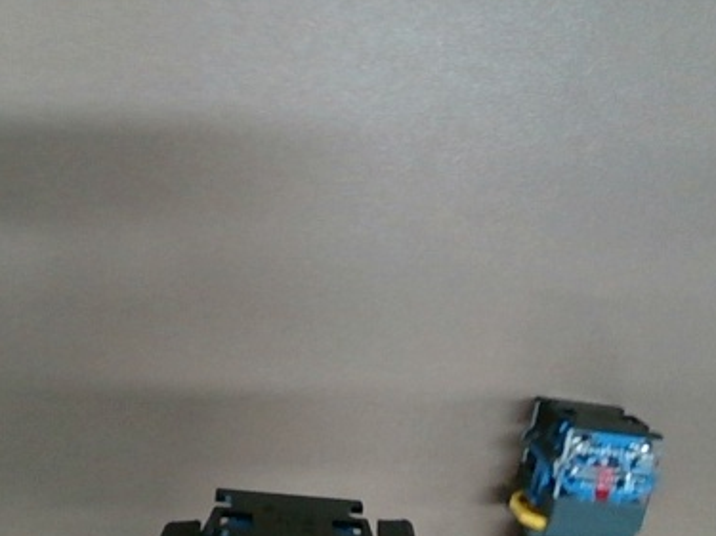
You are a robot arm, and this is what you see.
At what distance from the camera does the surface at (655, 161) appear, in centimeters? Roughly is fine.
24 cm
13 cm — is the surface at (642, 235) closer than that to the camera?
Nope
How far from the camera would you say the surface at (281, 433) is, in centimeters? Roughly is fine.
25 cm
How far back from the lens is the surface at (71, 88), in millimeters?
215 mm
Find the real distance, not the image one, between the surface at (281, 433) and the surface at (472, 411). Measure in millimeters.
65 mm
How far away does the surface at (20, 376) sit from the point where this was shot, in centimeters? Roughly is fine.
23 cm
